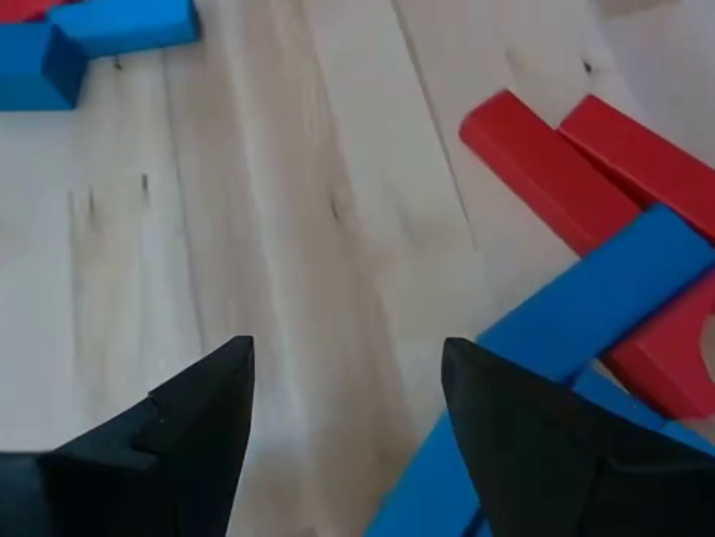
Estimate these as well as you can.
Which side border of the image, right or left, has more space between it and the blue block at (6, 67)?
right

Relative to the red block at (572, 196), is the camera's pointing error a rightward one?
no

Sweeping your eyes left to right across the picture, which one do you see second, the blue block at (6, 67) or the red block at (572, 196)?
the red block

